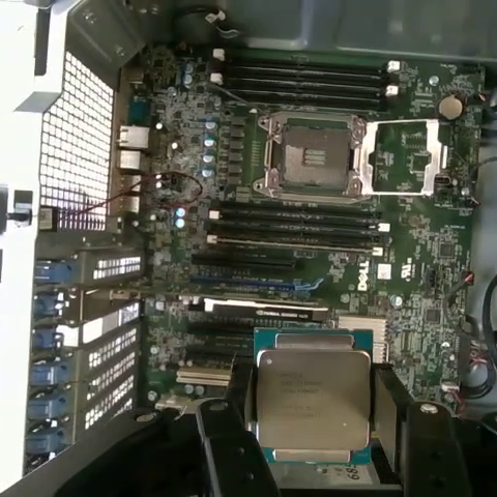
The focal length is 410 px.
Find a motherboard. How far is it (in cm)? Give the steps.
Position in the image: (309, 201)
Opposite edges: (137, 223), (469, 237)
Apparent size = sqrt((469 - 137)^2 + (237 - 223)^2) = 332 px
Real size ≈ 29.2 cm
Depth = focal length * real size / apparent size = 410 * 29.2 / 332 = 36.1 cm
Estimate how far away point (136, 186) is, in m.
0.342
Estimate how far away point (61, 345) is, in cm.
25.1
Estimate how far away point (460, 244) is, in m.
0.360
